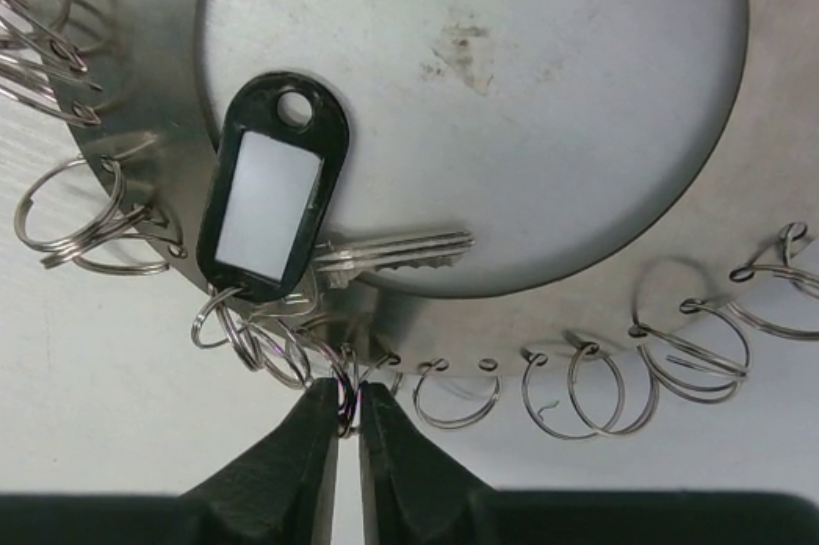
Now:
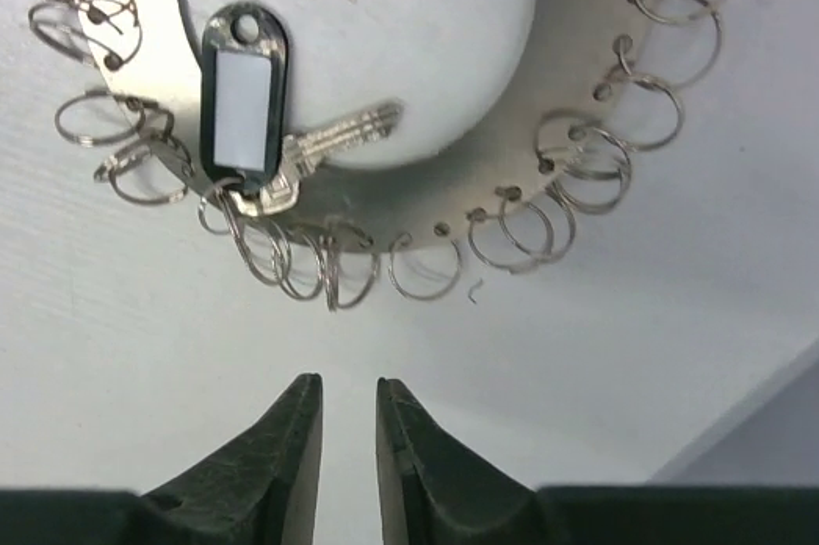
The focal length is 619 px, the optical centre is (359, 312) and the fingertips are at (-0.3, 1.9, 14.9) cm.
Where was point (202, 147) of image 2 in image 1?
[202, 242]
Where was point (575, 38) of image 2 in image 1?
[737, 208]
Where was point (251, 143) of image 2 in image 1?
[270, 245]
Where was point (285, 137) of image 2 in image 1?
[320, 244]
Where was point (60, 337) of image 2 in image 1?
[28, 385]
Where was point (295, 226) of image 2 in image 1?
[310, 332]
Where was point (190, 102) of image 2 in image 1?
[195, 184]
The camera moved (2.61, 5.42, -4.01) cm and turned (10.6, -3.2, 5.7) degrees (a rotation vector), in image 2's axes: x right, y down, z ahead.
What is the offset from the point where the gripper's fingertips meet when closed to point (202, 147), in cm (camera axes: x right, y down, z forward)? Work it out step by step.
Match in image 1: (202, 242)
Lens distortion: small
With the camera's turn undone = (202, 242) rotated by (-10.6, 3.2, -5.7) degrees = (238, 371)
Shift in y = 371 - 147 = 224 px
Pixels from centre = 371 - 312 = 59 px
Depth = (focal length * move down - pixels from centre * move ahead) / shift = (619 * 5.42 - 59 * (-4.01)) / 224 = (3354.98 - (-236.59)) / 224 = 3591.57 / 224 = 16.0 cm
Right of the camera = (x - centre x) * depth / focal length = (202 - 359) * 16.0 / 619 = -4.1 cm
Down from the camera = (y - centre y) * depth / focal length = (147 - 312) * 16.0 / 619 = -4.3 cm
From the fingertips = (right, down, depth) - fingertips = (-4.1, -4.3, 16.0) - (-0.3, 1.9, 14.9) = (-3.8, -6.2, 1.1) cm
Between the fingers? no
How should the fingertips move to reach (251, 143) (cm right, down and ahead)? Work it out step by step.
Match in image 1: (270, 245)
Lens distortion: small
With the camera's turn undone = (270, 245) rotated by (-10.6, 3.2, -5.7) degrees = (305, 367)
Shift in y = 367 - 143 = 224 px
Pixels from centre = 367 - 312 = 55 px
Depth = (focal length * move down - pixels from centre * move ahead) / shift = (619 * 5.42 - 55 * (-4.01)) / 224 = (3354.98 - (-220.55)) / 224 = 3575.53 / 224 = 16.0 cm
Right of the camera = (x - centre x) * depth / focal length = (251 - 359) * 16.0 / 619 = -2.8 cm
Down from the camera = (y - centre y) * depth / focal length = (143 - 312) * 16.0 / 619 = -4.4 cm
From the fingertips = (right, down, depth) - fingertips = (-2.8, -4.4, 16.0) - (-0.3, 1.9, 14.9) = (-2.5, -6.3, 1.1) cm
Between the fingers? no
